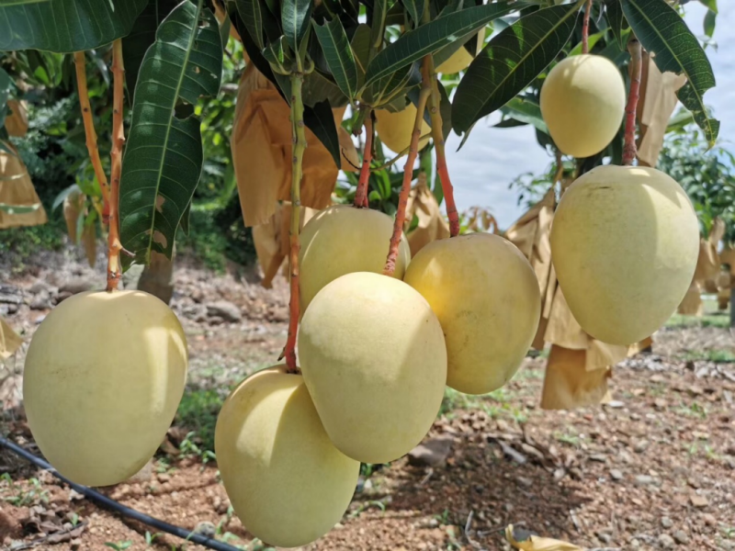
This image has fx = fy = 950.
The estimated distance from the yellow mango @ (104, 383) to the reddish stem @ (115, 169) is 13 centimeters.
The span of the yellow mango @ (104, 383) from edge to edge is 9 centimeters.
Measured point to point, the protective paper bag @ (275, 152) and the green leaf @ (338, 55) are 31 centimeters apart.
When the thin twig @ (295, 219) and the protective paper bag @ (275, 152) are compared by distance to the camera, the closer is the thin twig.
